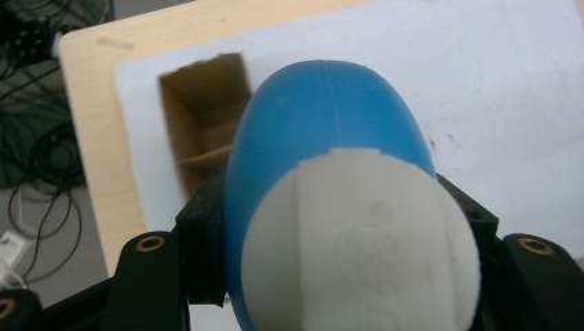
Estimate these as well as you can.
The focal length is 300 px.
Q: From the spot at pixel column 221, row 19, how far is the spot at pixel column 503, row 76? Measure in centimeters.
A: Just about 49.1 cm.
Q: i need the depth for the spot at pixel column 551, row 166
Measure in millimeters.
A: Depth: 489 mm.
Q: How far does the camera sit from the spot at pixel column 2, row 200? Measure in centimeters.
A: It's roughly 114.1 cm from the lens.
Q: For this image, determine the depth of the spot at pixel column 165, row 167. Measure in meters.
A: About 0.487 m.
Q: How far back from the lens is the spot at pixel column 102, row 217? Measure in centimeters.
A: About 49.6 cm from the camera.
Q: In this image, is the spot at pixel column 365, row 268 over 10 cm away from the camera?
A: no
